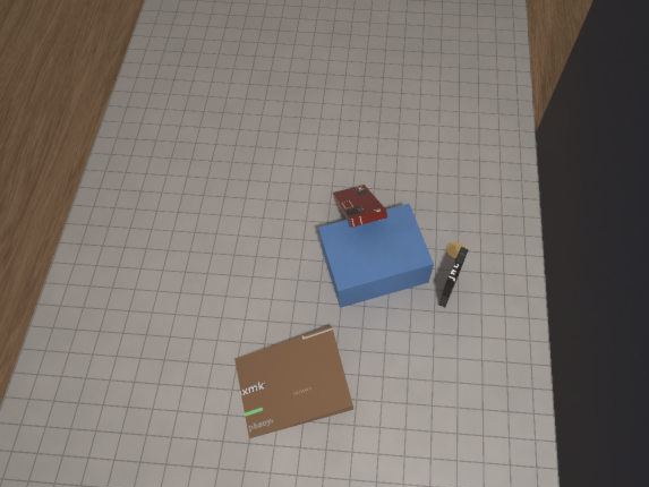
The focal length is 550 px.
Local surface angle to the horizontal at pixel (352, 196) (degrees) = 40°
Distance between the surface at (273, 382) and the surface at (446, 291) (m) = 0.23m
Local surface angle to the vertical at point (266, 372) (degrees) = 79°
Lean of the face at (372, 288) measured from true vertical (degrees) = 0°
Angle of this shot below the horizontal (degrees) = 62°
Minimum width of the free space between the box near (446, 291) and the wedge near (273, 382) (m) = 0.13m
